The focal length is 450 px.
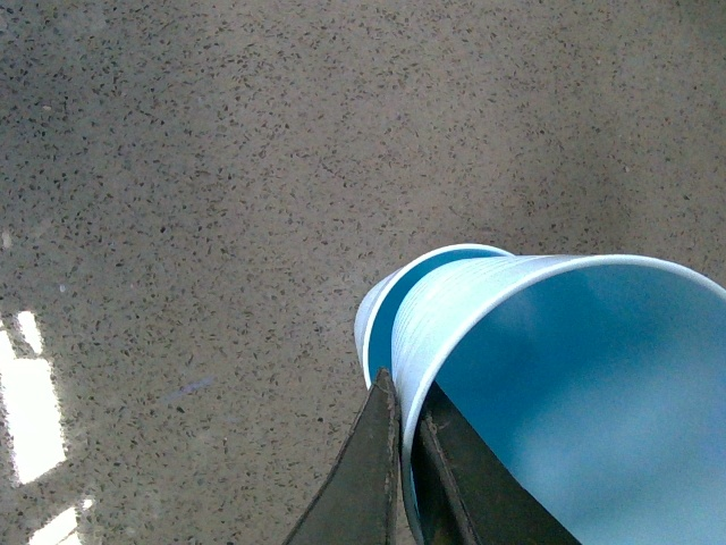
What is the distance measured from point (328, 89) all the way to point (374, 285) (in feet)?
0.34

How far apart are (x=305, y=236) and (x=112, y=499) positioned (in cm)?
15.3

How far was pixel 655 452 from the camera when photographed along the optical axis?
0.382 ft

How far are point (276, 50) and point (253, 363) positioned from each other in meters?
0.16

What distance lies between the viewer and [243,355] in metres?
0.22

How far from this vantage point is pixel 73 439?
0.676ft

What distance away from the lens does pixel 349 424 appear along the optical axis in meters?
0.23

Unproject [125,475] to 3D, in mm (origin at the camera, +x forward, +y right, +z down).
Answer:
(210, -112, 93)

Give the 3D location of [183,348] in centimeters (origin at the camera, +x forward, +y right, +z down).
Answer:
(21.6, -8.6, 3.4)

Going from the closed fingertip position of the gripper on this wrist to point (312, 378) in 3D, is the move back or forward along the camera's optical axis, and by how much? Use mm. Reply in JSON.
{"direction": "forward", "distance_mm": 128}

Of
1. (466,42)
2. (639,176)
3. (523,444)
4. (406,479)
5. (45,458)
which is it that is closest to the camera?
(406,479)

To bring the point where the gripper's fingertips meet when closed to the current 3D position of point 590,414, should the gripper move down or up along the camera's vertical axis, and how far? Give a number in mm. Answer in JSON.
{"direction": "down", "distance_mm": 19}

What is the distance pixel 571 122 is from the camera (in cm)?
26.0

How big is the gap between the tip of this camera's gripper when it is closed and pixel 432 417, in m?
0.02

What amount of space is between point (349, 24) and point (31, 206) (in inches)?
7.00

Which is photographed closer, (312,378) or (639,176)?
(312,378)

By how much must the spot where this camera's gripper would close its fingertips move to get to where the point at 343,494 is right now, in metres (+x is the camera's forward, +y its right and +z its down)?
(-0.037, -0.011, 0.008)

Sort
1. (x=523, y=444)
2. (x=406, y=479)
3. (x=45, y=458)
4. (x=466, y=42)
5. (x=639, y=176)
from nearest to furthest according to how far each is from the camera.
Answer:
1. (x=406, y=479)
2. (x=523, y=444)
3. (x=45, y=458)
4. (x=466, y=42)
5. (x=639, y=176)

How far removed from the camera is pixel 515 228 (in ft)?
0.83

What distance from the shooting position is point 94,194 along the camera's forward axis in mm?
209

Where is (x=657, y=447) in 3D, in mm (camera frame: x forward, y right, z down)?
(116, 76, 44)

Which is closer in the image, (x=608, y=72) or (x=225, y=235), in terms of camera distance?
(x=225, y=235)

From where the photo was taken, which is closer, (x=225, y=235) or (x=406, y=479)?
(x=406, y=479)

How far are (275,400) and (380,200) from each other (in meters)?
0.12

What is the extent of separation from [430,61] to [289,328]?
16.1cm

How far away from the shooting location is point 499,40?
9.88 inches

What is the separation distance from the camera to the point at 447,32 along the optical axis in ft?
0.80
